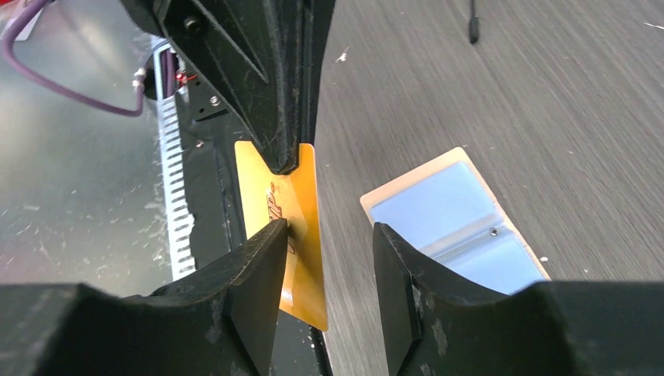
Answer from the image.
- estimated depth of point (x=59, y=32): 51.0cm
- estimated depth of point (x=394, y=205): 30.0cm
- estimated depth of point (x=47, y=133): 44.9cm
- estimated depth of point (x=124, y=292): 34.2cm
